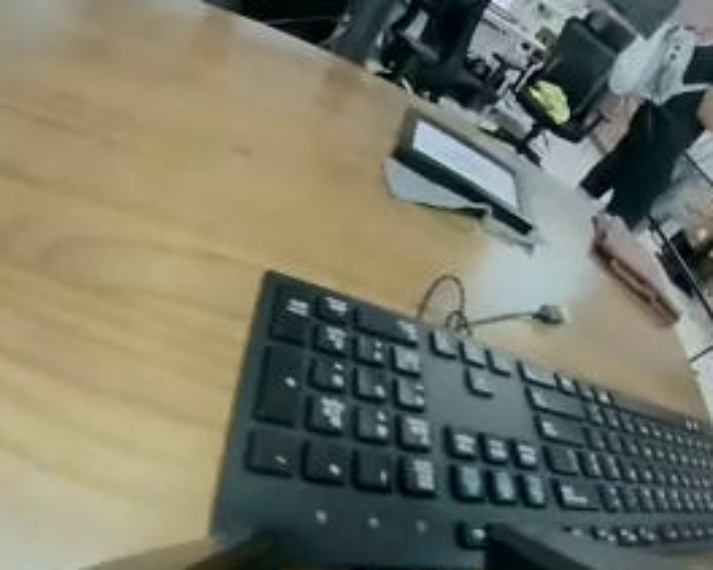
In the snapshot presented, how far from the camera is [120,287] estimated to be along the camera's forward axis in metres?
0.18

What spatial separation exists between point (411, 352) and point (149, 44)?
1.187ft

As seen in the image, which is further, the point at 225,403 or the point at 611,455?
the point at 611,455

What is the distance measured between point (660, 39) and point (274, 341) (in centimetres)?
209.0

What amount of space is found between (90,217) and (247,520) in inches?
6.69

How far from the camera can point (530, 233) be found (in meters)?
0.39

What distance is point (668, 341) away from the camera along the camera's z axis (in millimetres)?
409

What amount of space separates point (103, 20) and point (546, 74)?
2.82 meters

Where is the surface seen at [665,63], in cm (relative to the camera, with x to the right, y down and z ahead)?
(126.7, -98.5, 136.9)

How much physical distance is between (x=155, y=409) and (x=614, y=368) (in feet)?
1.15

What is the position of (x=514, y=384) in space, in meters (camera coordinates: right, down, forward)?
(0.088, 0.055, 0.211)

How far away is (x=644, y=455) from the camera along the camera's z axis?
0.21 meters

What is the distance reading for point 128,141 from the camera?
242 millimetres

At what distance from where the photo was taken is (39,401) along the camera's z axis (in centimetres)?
13.2

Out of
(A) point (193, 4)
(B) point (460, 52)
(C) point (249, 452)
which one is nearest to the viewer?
(C) point (249, 452)

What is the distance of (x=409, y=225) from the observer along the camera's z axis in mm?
306

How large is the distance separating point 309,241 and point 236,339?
8.6 cm

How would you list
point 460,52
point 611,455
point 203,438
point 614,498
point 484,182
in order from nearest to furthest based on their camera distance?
point 203,438
point 614,498
point 611,455
point 484,182
point 460,52

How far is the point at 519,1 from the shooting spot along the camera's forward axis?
2426 mm

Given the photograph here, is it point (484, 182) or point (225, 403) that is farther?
point (484, 182)

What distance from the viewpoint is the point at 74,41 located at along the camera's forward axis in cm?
29.5

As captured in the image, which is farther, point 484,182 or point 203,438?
point 484,182

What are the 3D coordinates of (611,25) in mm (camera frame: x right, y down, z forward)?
(1674, -1828, 2280)
